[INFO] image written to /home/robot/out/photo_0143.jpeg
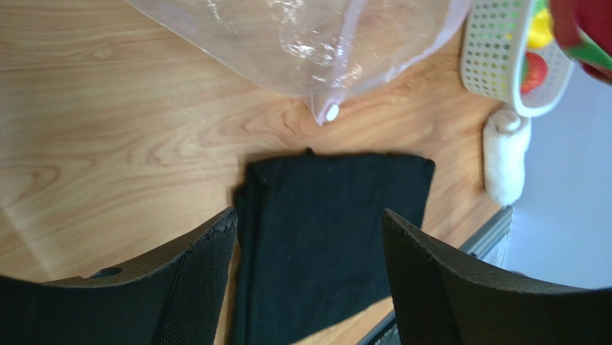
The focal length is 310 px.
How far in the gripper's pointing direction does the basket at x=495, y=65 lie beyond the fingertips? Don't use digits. Twenty-seven centimetres.
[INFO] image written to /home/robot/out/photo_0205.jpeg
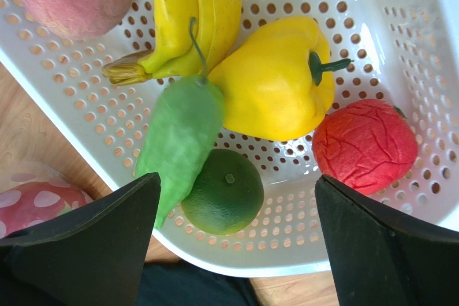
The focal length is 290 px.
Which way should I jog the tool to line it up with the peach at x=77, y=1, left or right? Left.
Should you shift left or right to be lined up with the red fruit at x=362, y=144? Right.
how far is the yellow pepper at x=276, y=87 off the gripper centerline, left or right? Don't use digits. Right: two centimetres.
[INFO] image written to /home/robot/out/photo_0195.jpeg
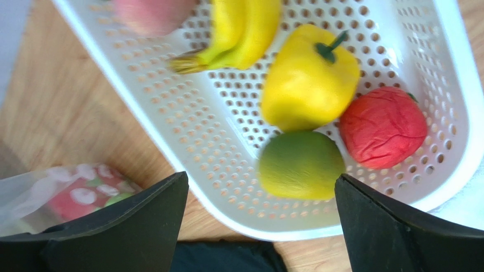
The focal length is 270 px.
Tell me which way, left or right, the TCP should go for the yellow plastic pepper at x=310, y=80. Right.
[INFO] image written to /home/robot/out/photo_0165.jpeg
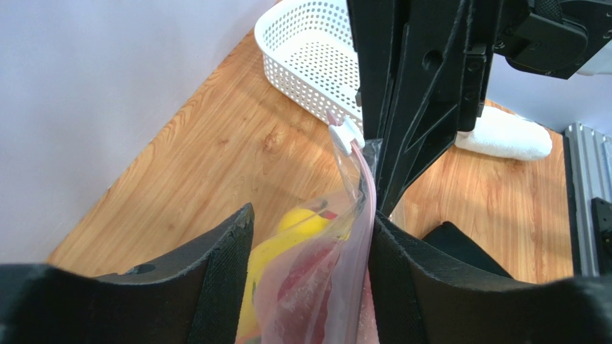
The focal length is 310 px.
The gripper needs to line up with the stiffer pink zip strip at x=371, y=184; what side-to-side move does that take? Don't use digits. Right: three centimetres.
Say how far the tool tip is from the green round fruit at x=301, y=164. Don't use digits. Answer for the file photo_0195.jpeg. Seven centimetres.
